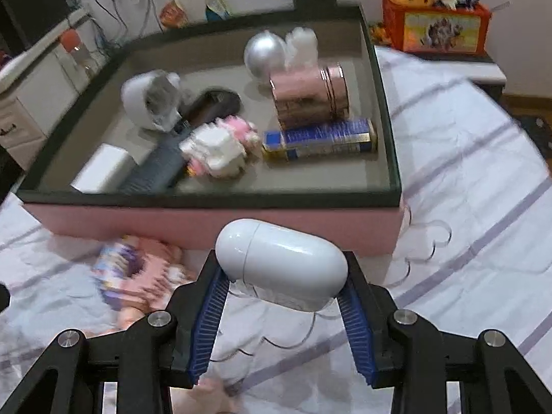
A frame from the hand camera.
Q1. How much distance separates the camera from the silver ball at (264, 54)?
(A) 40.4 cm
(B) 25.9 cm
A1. (B)

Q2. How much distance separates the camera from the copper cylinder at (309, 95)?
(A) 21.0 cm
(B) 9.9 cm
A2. (A)

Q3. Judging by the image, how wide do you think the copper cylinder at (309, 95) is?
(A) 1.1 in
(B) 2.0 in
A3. (B)

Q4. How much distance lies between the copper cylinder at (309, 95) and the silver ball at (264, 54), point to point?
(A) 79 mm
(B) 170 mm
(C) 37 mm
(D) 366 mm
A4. (A)

